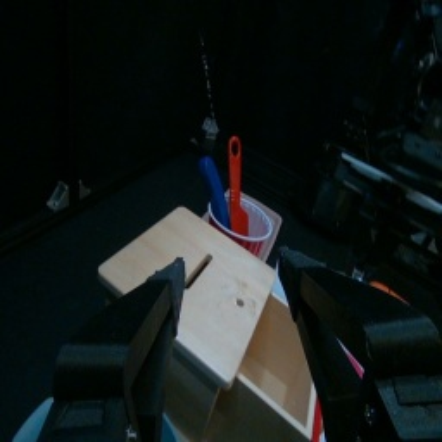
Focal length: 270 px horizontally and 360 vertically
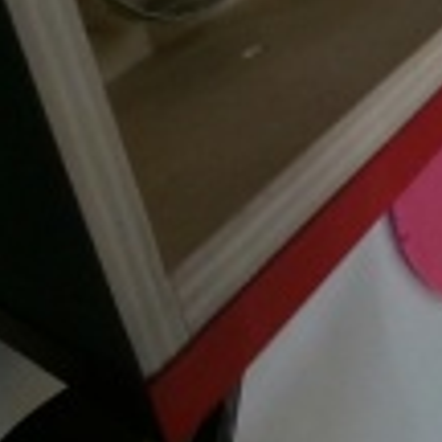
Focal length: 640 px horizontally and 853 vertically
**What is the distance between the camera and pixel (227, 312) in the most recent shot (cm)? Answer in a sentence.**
The camera is separated from pixel (227, 312) in the most recent shot by 9 cm.

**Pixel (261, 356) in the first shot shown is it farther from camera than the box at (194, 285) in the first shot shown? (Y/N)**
Y

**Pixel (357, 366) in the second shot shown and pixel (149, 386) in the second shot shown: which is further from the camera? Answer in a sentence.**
When pixel (357, 366) in the second shot shown and pixel (149, 386) in the second shot shown are compared by camera distance, the farther is pixel (357, 366) in the second shot shown.

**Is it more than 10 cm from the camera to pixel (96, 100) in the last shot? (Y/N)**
N

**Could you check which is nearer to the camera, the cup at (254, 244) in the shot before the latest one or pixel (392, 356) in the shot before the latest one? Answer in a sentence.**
Between the cup at (254, 244) in the shot before the latest one and pixel (392, 356) in the shot before the latest one, the one more in the foreground is pixel (392, 356) in the shot before the latest one.

